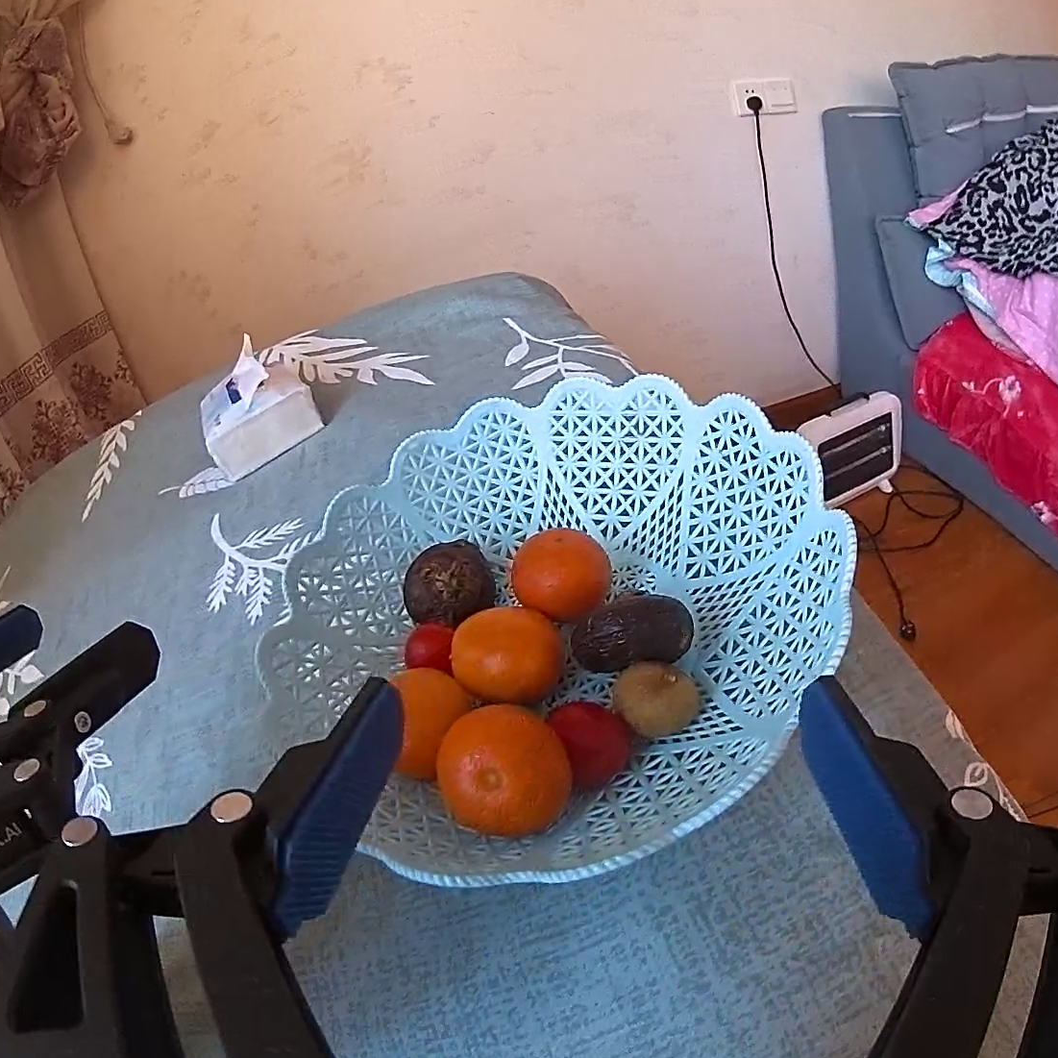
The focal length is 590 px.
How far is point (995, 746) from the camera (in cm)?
80.7
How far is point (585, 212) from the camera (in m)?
1.147
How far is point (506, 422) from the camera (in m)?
0.277
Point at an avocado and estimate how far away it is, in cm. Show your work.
Location: (632, 633)
Opposite edges: (569, 643), (692, 620)
Apparent span = √((692 − 569)² + (643 − 620)²) = 125 px
Physical span ≈ 4.2 cm
Depth = focal length × physical span / apparent span = 590 × 4.2 / 125 = 19.8 cm
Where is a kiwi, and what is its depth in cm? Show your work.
Location: (656, 699)
Opposite edges: (627, 669), (685, 727)
Apparent span = √((685 − 627)² + (727 − 669)²) = 82 px
Physical span ≈ 2.7 cm
Depth = focal length × physical span / apparent span = 590 × 2.7 / 82 = 19.4 cm
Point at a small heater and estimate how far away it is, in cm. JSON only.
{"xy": [858, 449], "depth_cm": 125.1}
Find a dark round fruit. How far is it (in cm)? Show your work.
Location: (450, 580)
Opposite edges: (405, 608), (487, 561)
Apparent span = √((487 − 405)² + (608 − 561)²) = 95 px
Physical span ≈ 4.0 cm
Depth = focal length × physical span / apparent span = 590 × 4.0 / 95 = 24.8 cm
